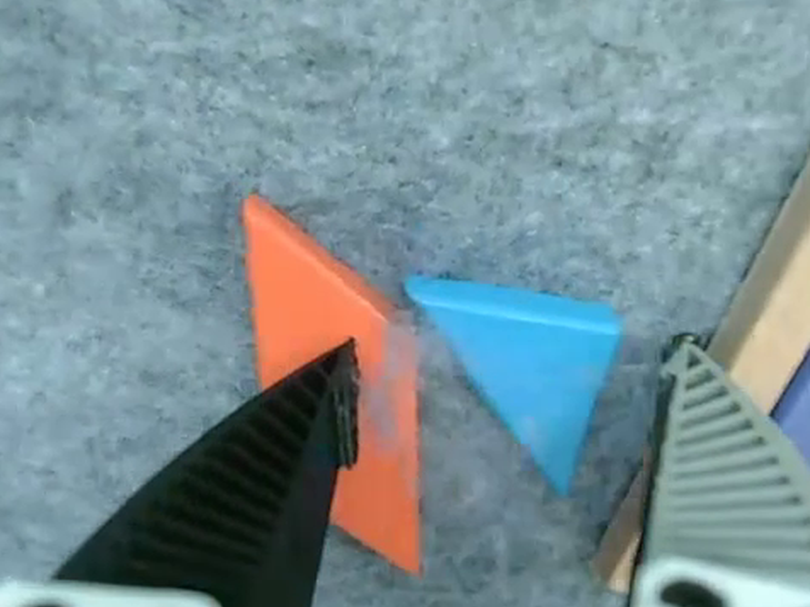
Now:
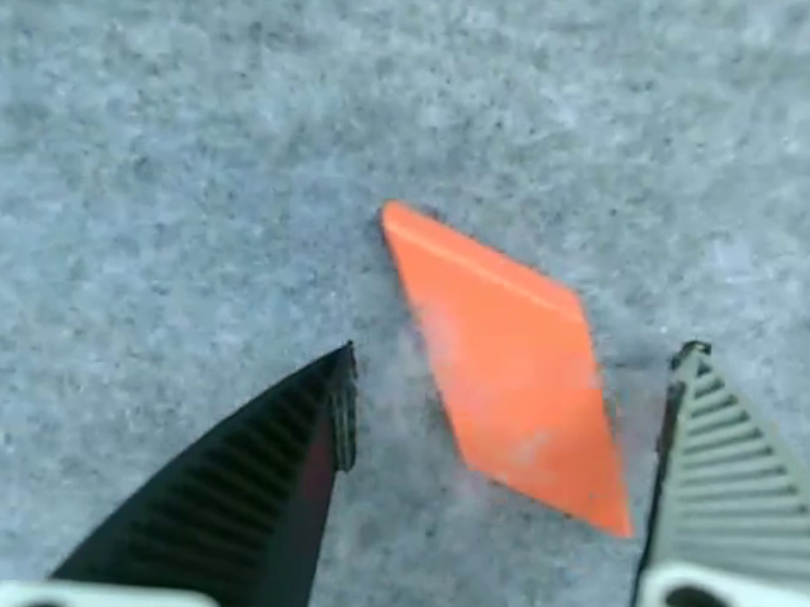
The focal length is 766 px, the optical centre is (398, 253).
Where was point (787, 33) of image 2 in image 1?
[508, 110]
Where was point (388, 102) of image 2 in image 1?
[149, 168]
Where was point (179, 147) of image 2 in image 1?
out of view
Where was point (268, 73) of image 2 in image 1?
[32, 141]
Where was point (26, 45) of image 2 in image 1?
out of view
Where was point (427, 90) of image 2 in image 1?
[184, 158]
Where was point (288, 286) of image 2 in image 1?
[72, 340]
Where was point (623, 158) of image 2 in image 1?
[376, 223]
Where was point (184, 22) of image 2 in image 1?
out of view
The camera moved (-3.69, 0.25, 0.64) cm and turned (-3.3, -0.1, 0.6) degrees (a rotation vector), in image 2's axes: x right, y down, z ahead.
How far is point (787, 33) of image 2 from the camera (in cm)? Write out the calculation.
Match in image 1: (508, 110)
Lens distortion: small
Without the rotation = (508, 110) rotated by (3.3, 0.1, -0.6) degrees = (509, 63)
Shift in x = 509 - 787 = -278 px
Pixels from centre = 509 - 398 = 111 px
Depth = (focal length * move right - pixels from centre * move ahead) / shift = (766 * (-3.69) - 111 * 0.64) / (-278) = (-2826.54 - 71.04) / (-278) = -2897.58 / (-278) = 10.4 cm
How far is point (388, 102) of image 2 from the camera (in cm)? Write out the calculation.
Match in image 1: (149, 168)
Lens distortion: small
Without the rotation = (149, 168) rotated by (3.3, 0.1, -0.6) degrees = (147, 126)
Shift in x = 147 - 388 = -241 px
Pixels from centre = 147 - 398 = -251 px
Depth = (focal length * move right - pixels from centre * move ahead) / shift = (766 * (-3.69) - (-251) * 0.64) / (-241) = (-2826.54 - (-160.64)) / (-241) = -2665.9 / (-241) = 11.1 cm
